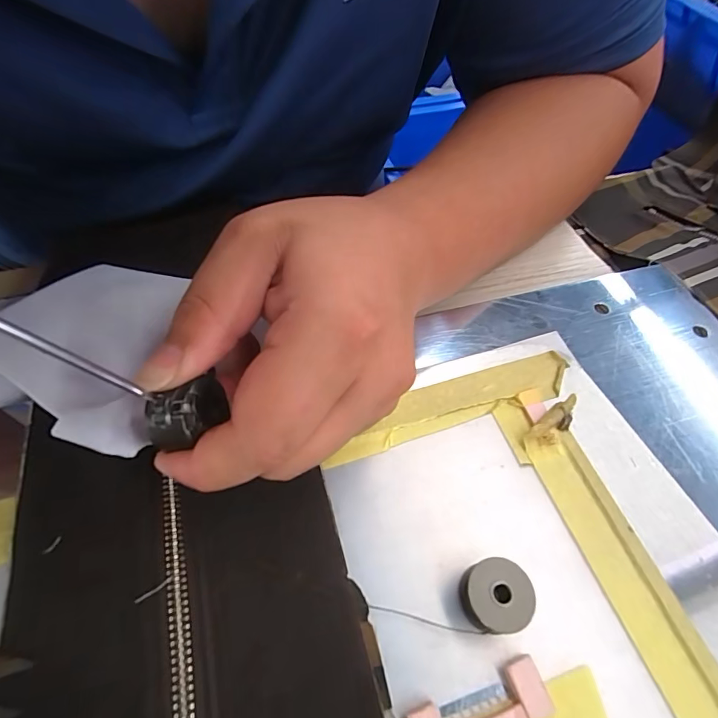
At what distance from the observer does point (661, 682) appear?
0.496 ft

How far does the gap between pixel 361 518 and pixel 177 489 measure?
0.244 feet

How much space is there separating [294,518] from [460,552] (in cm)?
6.7

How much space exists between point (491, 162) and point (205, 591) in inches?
8.91

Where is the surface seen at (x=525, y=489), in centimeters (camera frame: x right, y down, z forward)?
(7.1, 5.6, 18.7)

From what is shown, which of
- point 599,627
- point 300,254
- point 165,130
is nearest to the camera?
point 300,254

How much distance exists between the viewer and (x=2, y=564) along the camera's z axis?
0.159 meters

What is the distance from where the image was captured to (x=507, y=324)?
239 millimetres

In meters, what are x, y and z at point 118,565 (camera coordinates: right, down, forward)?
(-0.087, 0.075, 0.158)

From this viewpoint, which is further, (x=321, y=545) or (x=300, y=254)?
(x=321, y=545)

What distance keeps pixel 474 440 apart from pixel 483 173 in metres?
0.130

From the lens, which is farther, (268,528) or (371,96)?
(371,96)

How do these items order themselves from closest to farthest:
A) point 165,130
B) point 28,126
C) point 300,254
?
point 300,254 < point 28,126 < point 165,130

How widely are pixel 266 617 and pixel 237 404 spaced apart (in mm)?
81

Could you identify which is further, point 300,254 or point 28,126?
point 28,126

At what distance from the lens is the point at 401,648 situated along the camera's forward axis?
5.92 inches

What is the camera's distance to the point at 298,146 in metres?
0.268

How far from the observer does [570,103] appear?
0.835 ft

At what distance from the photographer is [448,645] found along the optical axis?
0.154 meters

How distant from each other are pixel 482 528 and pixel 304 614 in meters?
0.077

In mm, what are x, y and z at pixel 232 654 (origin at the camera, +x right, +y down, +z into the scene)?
(-42, 99, 145)

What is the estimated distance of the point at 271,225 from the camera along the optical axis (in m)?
0.147

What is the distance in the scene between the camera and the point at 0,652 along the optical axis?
0.468 ft
